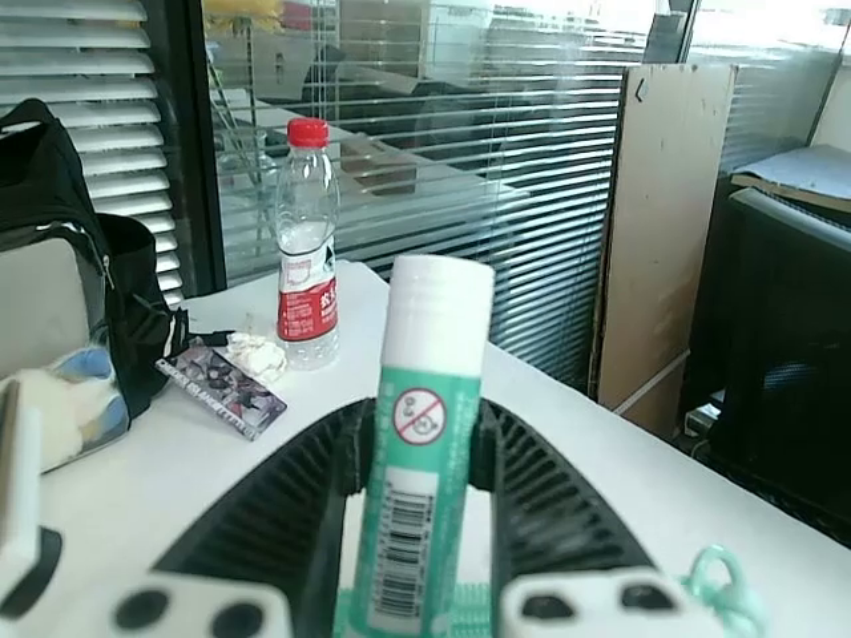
Prompt: Is the tan board at <674, 105> closer to the left or right edge of the photo?
Response: right

Prompt: Suppose the picture is rotated 270 degrees counterclockwise. Is the tan board at <674, 105> then in the top or bottom half?
Response: bottom

